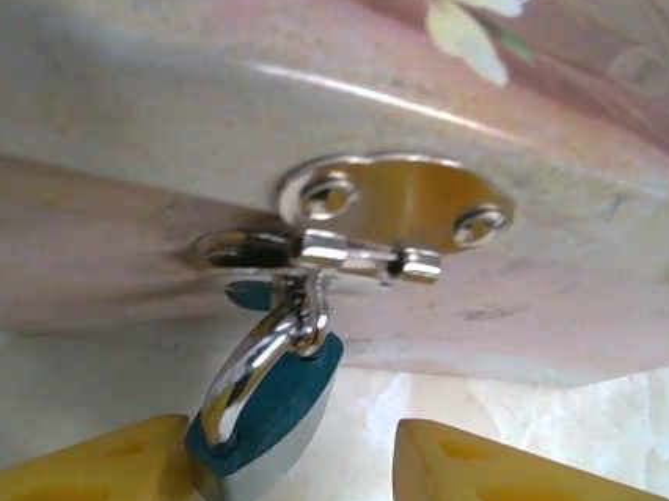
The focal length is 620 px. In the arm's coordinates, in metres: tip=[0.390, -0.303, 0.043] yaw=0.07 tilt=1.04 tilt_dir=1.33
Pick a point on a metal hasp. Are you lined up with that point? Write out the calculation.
Metal hasp: pixel (394, 211)
Going straight down, the gripper lands at: (294, 448)
Gap right in the image: about -0.015 m, ignoring height (the point only appears right of the landing spot because of the viewpoint)
Gap up in the image: about 0.013 m
Image right, in the arm's axes = (cos(yaw), sin(yaw)) = (cos(0.07), sin(0.07)) = (0.998, 0.070)
Image up, in the arm's axes = (-sin(yaw), cos(yaw)) = (-0.070, 0.998)
Move = gap right * image right + gap up * image up = -0.015 * (0.998, 0.070) + 0.013 * (-0.070, 0.998) = (-0.016, 0.012) m
New position = tip + move = (0.390, -0.303) + (-0.016, 0.012) = (0.374, -0.291) m
Distance to move = sqrt((-0.016)^2 + 0.012^2) = 0.02000 m
Lined up (within 0.02 m)? 0.02000 >= 0.02, so no
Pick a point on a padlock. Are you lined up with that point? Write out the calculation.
Padlock: pixel (269, 420)
Going straight down, the gripper lands at: (294, 448)
Gap right in the image: about -0.012 m
Gap up in the image: about 0.000 m
Image right, in the arm's axes = (cos(yaw), sin(yaw)) = (cos(0.07), sin(0.07)) = (0.998, 0.070)
Image up, in the arm's axes = (-sin(yaw), cos(yaw)) = (-0.070, 0.998)
Move = gap right * image right + gap up * image up = -0.012 * (0.998, 0.070) + 0.000 * (-0.070, 0.998) = (-0.012, -0.001) m
New position = tip + move = (0.390, -0.303) + (-0.012, -0.001) = (0.378, -0.304) m
Distance to move = sqrt((-0.012)^2 + (-0.001)^2) = 0.012 m
Lined up (within 0.02 m)? 0.012 < 0.02, so yes
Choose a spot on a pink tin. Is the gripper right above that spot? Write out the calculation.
Pink tin: pixel (269, 13)
Going straight down, the gripper lands at: (294, 448)
Gap right in the image: about -0.033 m
Gap up in the image: about 0.020 m
Image right, in the arm's axes = (cos(yaw), sin(yaw)) = (cos(0.07), sin(0.07)) = (0.998, 0.070)
Image up, in the arm's axes = (-sin(yaw), cos(yaw)) = (-0.070, 0.998)
Move = gap right * image right + gap up * image up = -0.033 * (0.998, 0.070) + 0.020 * (-0.070, 0.998) = (-0.034, 0.018) m
New position = tip + move = (0.390, -0.303) + (-0.034, 0.018) = (0.356, -0.285) m
Distance to move = sqrt((-0.034)^2 + 0.018^2) = 0.038 m
Lined up (within 0.02 m)? 0.038 >= 0.02, so no
